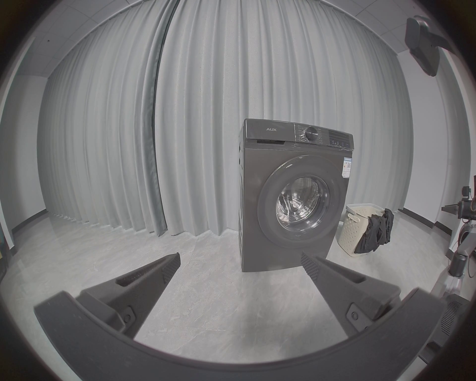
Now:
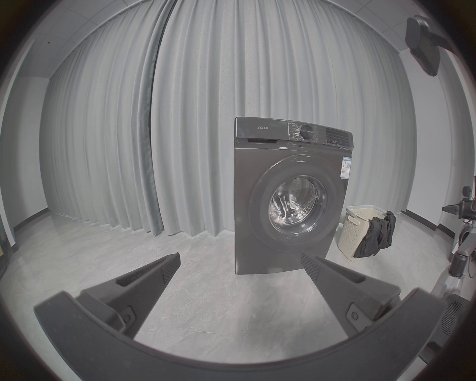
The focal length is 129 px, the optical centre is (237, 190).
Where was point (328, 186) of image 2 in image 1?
[330, 185]
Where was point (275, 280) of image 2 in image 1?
[281, 276]
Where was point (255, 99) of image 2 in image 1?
[258, 100]
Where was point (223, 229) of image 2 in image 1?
[226, 228]
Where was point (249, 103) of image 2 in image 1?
[253, 105]
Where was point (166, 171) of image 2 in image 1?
[170, 171]
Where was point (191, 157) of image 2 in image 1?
[195, 157]
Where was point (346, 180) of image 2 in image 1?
[347, 179]
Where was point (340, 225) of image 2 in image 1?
[340, 223]
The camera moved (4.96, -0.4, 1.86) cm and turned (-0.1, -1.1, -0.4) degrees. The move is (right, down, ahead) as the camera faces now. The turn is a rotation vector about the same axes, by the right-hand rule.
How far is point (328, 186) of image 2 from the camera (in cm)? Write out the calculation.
Match in image 1: (330, 185)
Lens distortion: too large to triangulate
Estimated depth ≈ 52.2 cm
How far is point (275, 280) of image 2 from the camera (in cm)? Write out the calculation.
Match in image 1: (281, 276)
Lens distortion: too large to triangulate
Estimated depth ≈ 65.7 cm
